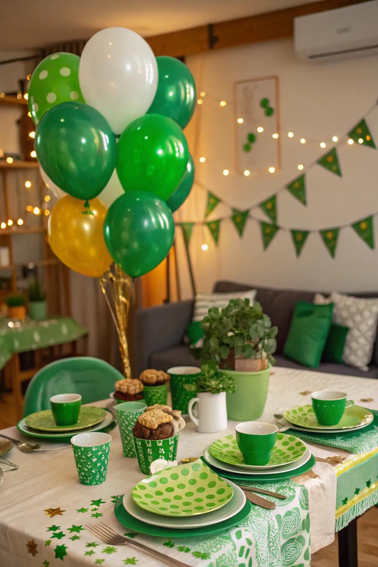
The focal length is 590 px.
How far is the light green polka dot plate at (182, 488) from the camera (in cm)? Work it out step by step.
Edge pixels: (136, 505), (224, 479)
Physical size ≈ 15.6 cm
Size in the image = √((224 − 136)² + (505 − 479)²) = 92 px
Depth = focal length × physical size / size in the image = 590 × 15.6 / 92 = 100.0 cm
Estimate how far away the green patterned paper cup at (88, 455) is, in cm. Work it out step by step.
Edge pixels: (90, 432), (90, 486)
Physical size ≈ 10.1 cm
Size in the image = 486 − 432 = 54 px
Depth = focal length × physical size / size in the image = 590 × 10.1 / 54 = 110.4 cm
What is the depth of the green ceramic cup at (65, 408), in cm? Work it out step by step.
Edge pixels: (65, 393), (65, 426)
Physical size ≈ 7.8 cm
Size in the image = 426 − 393 = 33 px
Depth = focal length × physical size / size in the image = 590 × 7.8 / 33 = 139.5 cm
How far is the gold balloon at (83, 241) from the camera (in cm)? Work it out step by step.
Edge pixels: (95, 198), (95, 277)
Physical size ≈ 24.7 cm
Size in the image = 277 − 198 = 79 px
Depth = focal length × physical size / size in the image = 590 × 24.7 / 79 = 184.5 cm
